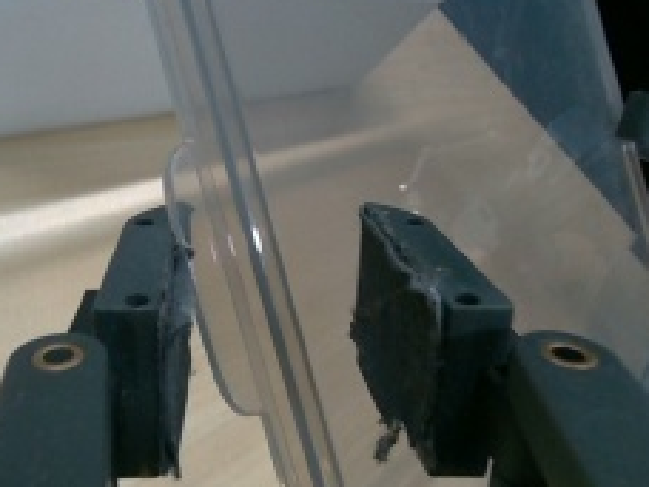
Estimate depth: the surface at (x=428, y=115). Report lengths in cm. 21.2
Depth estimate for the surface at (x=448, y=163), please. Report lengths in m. 0.216
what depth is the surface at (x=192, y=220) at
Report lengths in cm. 10.2
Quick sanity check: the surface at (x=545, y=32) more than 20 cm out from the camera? Yes.
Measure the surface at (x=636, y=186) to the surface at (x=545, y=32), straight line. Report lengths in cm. 10.0
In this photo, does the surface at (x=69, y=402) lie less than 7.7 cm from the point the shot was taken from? Yes.
